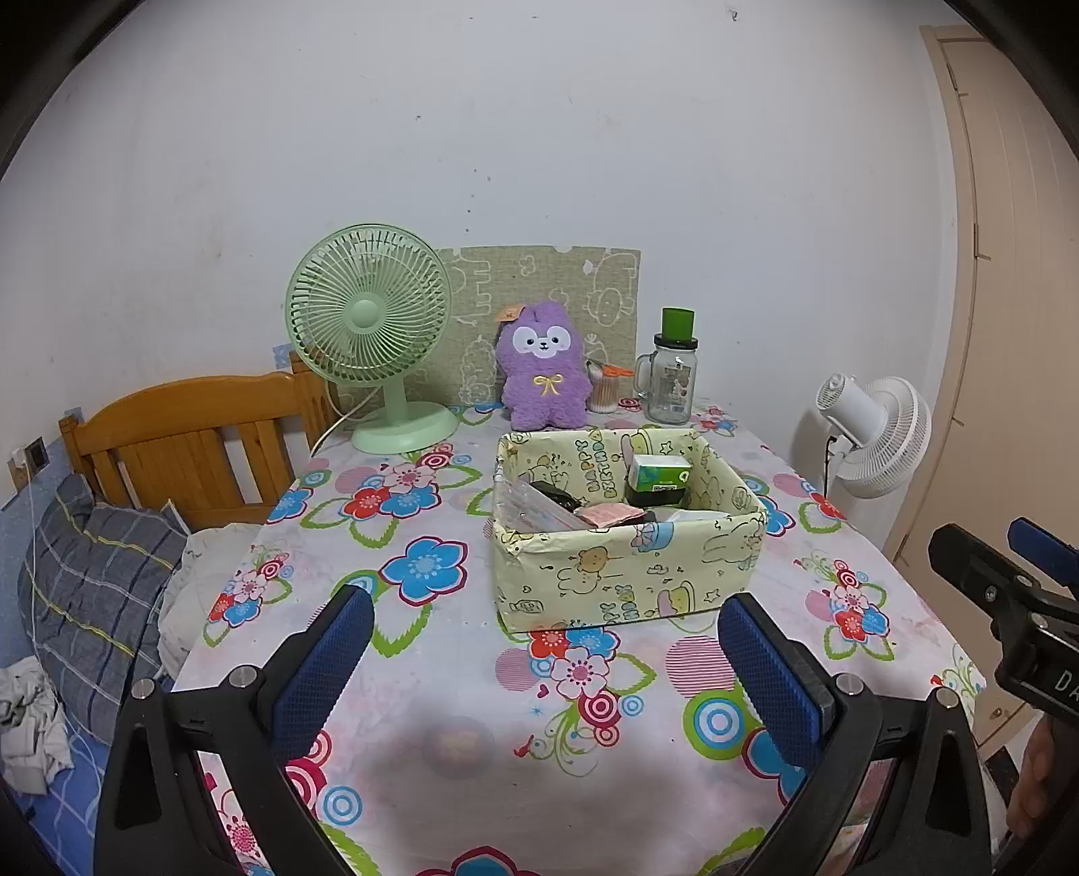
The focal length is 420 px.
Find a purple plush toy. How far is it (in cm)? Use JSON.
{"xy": [542, 368], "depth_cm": 61.7}
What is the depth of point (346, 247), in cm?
40.3
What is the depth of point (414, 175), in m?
0.540
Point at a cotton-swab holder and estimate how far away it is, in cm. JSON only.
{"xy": [602, 391], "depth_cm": 68.7}
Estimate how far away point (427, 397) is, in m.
0.737
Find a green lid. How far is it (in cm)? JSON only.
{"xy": [678, 325], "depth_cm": 59.5}
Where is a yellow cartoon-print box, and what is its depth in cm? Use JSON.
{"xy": [628, 567], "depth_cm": 27.3}
